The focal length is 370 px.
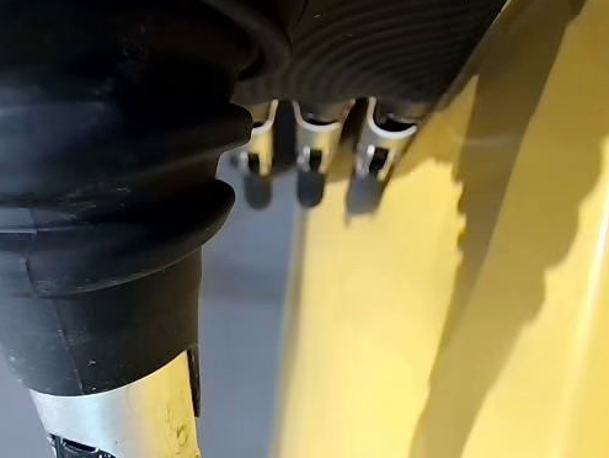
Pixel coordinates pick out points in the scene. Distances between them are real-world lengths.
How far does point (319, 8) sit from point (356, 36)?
0.040 feet

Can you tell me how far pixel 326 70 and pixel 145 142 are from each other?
0.054 metres

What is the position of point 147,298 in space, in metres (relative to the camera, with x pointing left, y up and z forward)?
(0.028, -0.013, 0.064)

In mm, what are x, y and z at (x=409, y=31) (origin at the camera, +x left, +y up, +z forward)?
(-21, 41, 82)

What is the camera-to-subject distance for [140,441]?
3.07 inches

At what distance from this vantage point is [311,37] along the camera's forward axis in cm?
7.6

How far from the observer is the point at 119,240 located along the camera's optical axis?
0.054 meters

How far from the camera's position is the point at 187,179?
0.203ft

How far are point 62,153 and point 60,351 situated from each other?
39 millimetres

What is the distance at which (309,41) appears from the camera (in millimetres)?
77

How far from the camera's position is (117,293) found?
0.060m

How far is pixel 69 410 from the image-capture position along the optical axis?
70mm

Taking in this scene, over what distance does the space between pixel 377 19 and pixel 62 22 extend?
5.7 centimetres

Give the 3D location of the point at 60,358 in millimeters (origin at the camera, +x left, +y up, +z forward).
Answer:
(45, -24, 64)

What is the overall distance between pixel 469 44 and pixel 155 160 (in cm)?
8.1

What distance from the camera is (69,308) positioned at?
5.9 cm

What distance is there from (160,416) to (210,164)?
0.057 metres

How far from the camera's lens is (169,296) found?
0.067 metres
